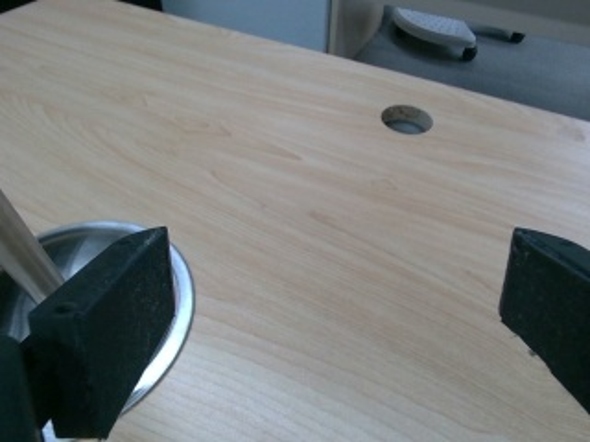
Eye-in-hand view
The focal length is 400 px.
Estimate the distance from the camera to pixel (x=413, y=70). Give it in inches.
65.3

Out of pixel (x=2, y=238) and pixel (x=530, y=113), which is closer in?
pixel (x=2, y=238)

Which sits closer to the camera, pixel (x=393, y=87) or pixel (x=82, y=220), in this frame?
pixel (x=82, y=220)

What's farther from the viewpoint: pixel (x=39, y=358) or pixel (x=568, y=74)?
pixel (x=568, y=74)

Judging from the image, how far is pixel (x=2, y=238) from pixel (x=393, y=87)? Give it in inches.
14.7

